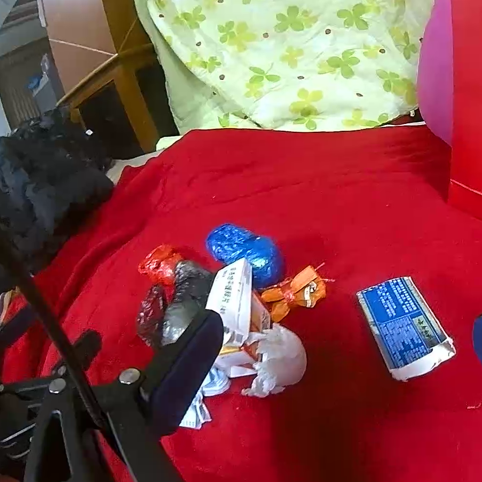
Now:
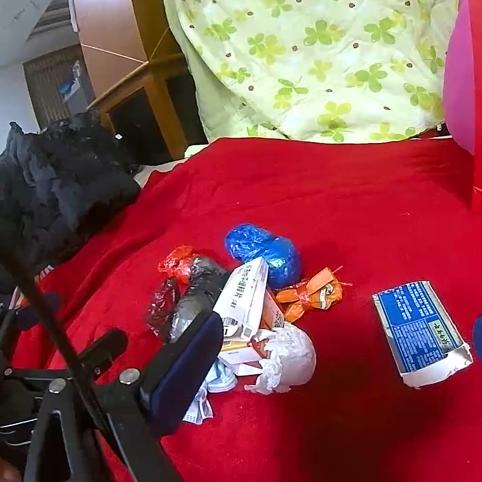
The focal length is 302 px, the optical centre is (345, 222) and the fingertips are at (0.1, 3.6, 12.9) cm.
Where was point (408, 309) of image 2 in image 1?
[392, 306]
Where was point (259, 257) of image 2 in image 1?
[242, 258]
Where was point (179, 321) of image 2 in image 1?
[169, 329]
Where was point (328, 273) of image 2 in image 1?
[311, 270]
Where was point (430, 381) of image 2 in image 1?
[416, 373]
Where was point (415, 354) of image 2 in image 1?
[402, 350]
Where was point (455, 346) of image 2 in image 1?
[439, 341]
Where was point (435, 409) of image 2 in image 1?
[422, 401]
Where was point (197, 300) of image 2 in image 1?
[185, 307]
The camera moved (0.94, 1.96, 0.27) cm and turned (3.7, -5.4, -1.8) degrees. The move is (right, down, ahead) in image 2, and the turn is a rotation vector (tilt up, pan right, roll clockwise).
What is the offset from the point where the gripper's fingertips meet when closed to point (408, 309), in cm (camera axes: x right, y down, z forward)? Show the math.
Same point in image 1: (392, 306)
Lens distortion: small
Without the rotation = (392, 306) rotated by (-3.7, 5.4, 1.8) degrees = (420, 331)
Parallax in y = 331 - 309 = 22 px
Pixels from centre = 331 - 222 = 109 px
Depth = (focal length * move down - pixels from centre * move ahead) / parallax = (302 * 1.96 - 109 * 0.27) / 22 = (591.92 - 29.43) / 22 = 562.49 / 22 = 25.6 cm
Right of the camera: about 5.5 cm
Down from the camera: about 7.7 cm
Offset = (right, down, depth) - fingertips = (5.5, 7.7, 25.6) - (0.1, 3.6, 12.9) = (5.4, 4.1, 12.7) cm
Is that point where the fingertips would close? no
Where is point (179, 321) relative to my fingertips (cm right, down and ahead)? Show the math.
Same point in image 1: (169, 329)
Lens distortion: too large to triangulate
Depth: about 24.2 cm
Right of the camera: about -15.8 cm
Down from the camera: about 9.3 cm
Offset = (right, down, depth) - fingertips = (-15.8, 9.3, 24.2) - (0.1, 3.6, 12.9) = (-15.9, 5.7, 11.3) cm
Is that point where the fingertips would close? no
